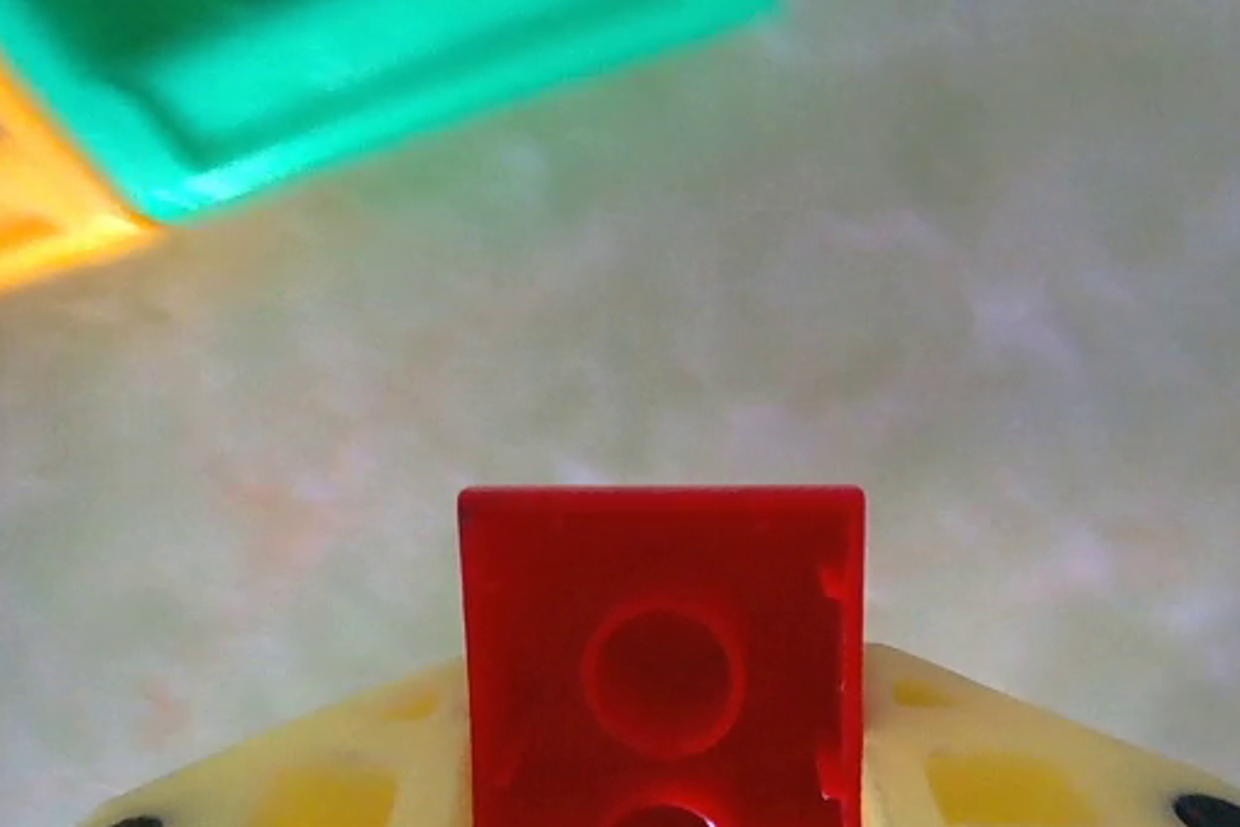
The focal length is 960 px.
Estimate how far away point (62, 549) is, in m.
0.213
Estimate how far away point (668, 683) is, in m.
0.066
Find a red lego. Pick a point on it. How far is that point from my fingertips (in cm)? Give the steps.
Where the fingertips would meet: pixel (663, 702), depth ≈ 9.3 cm
Red lego: pixel (664, 639), depth ≈ 6.5 cm
Ahead = object depth - fingertip depth = 6.5 - 9.3 = -2.8 cm
Right of the fingertips ≈ 0.0 cm
Down from the fingertips ≈ -1.5 cm
Distance = sqrt(ahead^2 + right^2 + down^2) = sqrt((-2.8)^2 + 0.0^2 + (-1.5)^2) = 3.2 cm
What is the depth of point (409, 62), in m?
0.155
